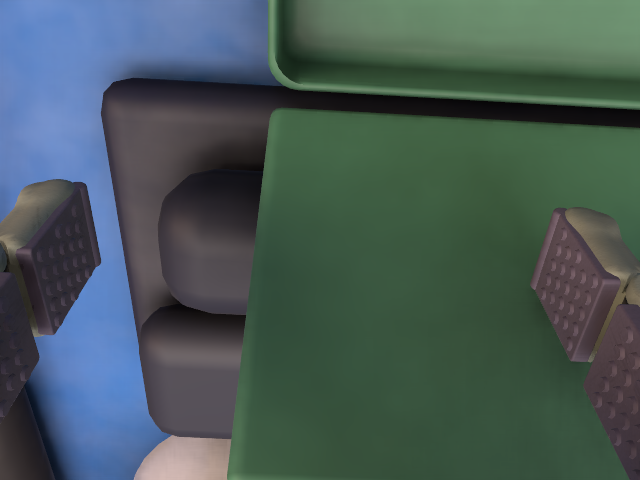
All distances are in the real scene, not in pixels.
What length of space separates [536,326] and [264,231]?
0.241 ft

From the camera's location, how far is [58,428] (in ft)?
1.057

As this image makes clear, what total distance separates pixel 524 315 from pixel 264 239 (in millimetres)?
69

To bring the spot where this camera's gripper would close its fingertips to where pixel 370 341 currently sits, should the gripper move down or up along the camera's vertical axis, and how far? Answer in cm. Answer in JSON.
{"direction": "down", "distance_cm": 2.6}

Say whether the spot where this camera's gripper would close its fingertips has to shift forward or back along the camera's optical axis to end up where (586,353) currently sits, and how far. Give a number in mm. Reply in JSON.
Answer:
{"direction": "back", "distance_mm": 18}

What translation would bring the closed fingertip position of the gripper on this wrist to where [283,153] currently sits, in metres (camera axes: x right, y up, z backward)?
(-0.011, 0.024, -0.034)

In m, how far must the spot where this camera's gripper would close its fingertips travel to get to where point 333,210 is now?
0.023

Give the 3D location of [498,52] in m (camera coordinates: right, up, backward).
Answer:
(0.062, 0.065, -0.202)

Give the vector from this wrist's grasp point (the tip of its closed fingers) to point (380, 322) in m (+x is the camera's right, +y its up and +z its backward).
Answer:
(0.015, -0.022, -0.002)

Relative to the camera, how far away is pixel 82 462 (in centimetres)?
33.9

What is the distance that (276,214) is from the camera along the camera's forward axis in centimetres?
16.0

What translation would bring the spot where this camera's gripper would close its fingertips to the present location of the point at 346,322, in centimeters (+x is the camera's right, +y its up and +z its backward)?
(0.7, -2.2, -0.2)

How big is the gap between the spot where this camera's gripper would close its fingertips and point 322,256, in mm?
14

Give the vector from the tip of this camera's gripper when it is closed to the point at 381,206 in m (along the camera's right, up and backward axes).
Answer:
(0.017, 0.008, -0.024)

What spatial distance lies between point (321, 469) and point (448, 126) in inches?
4.42

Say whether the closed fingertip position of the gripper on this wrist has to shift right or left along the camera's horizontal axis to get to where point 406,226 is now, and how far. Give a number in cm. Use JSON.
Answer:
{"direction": "right", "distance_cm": 2.4}

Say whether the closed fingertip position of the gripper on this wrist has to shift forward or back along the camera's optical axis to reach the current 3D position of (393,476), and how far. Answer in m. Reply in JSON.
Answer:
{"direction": "back", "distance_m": 0.019}

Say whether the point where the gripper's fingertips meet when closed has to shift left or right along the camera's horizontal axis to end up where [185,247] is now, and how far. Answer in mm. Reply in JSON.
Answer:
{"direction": "left", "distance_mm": 41}

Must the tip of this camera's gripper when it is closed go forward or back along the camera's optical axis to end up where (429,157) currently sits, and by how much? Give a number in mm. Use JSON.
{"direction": "forward", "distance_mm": 36}

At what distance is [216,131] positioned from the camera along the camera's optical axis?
0.654 feet
